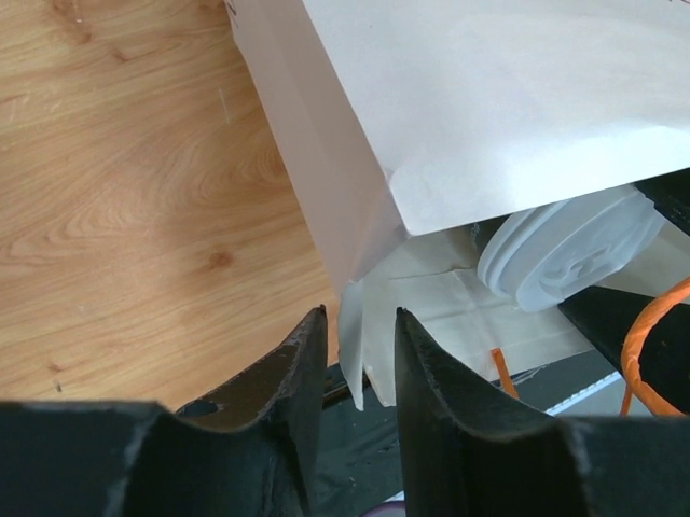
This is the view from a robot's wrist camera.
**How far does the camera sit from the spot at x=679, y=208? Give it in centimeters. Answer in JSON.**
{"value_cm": 13.8}

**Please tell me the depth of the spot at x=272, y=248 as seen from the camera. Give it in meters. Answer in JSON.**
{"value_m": 0.345}

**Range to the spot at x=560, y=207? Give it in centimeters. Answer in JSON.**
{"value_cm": 16.1}

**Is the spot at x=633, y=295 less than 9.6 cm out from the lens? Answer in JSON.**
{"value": false}

